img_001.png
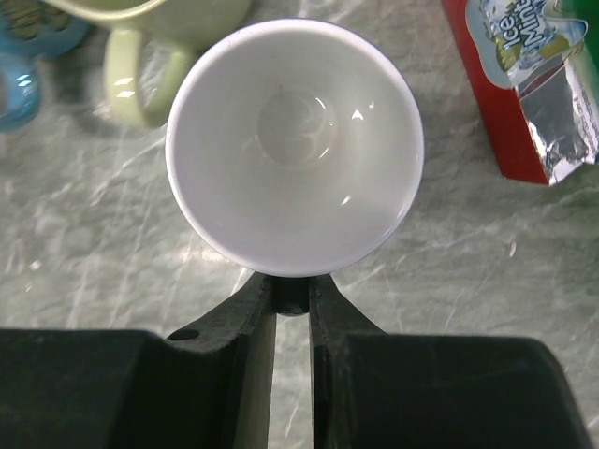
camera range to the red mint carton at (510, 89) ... 177 mm
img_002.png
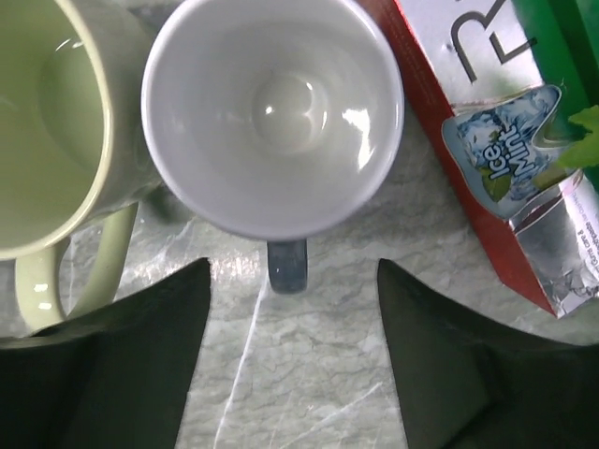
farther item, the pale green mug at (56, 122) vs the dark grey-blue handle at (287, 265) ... The pale green mug
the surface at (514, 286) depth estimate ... 184 mm
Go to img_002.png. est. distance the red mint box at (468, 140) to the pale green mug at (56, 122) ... 187 mm
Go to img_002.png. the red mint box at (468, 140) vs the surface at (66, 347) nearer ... The surface at (66, 347)
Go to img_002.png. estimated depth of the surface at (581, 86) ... 133 mm
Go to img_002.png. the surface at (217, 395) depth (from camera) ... 224 mm
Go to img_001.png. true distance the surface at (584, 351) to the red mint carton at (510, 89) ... 193 mm
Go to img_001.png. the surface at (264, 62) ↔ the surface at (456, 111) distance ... 153 mm
